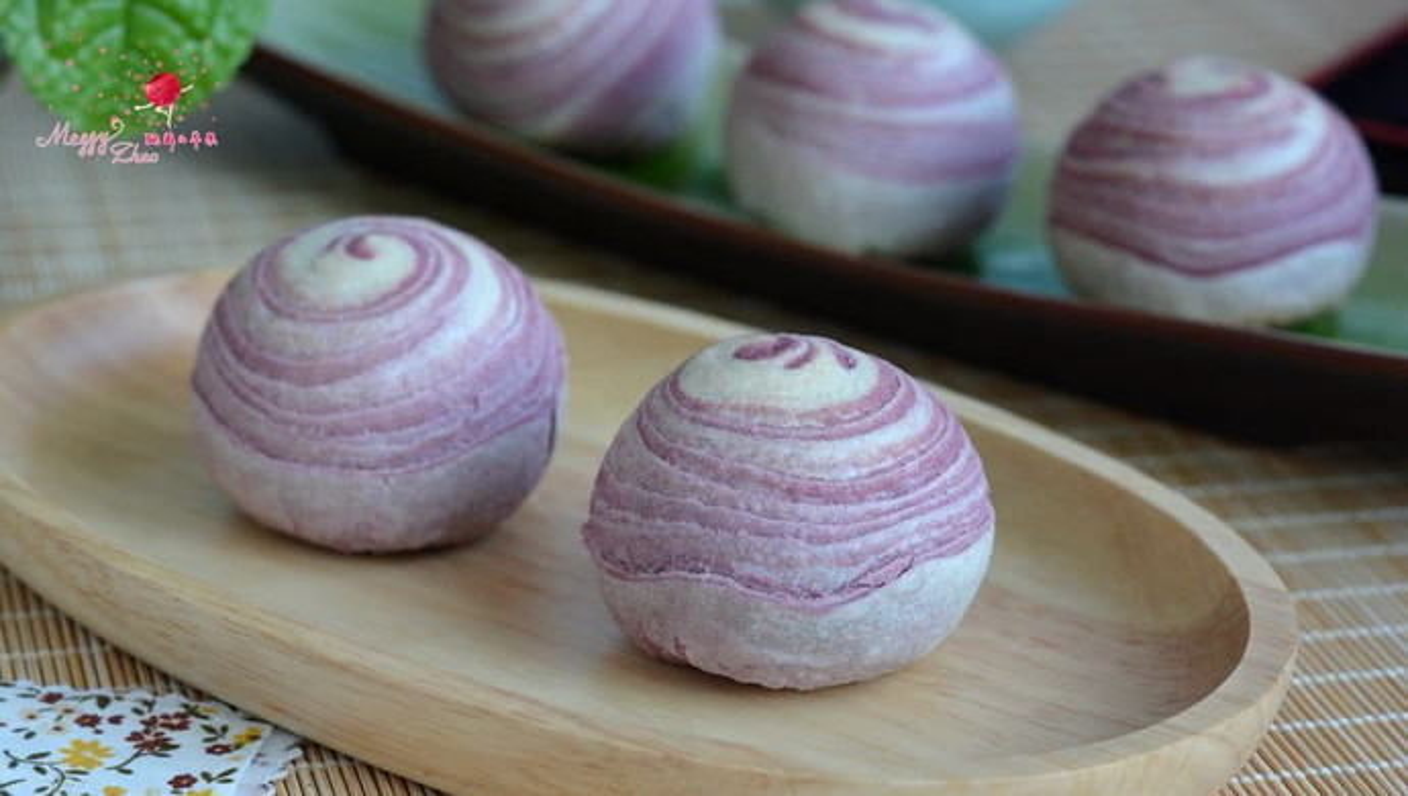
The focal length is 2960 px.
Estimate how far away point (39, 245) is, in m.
0.591
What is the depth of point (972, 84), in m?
0.562
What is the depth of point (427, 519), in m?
0.442
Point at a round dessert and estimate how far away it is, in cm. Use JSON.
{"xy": [788, 515], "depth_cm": 40.1}
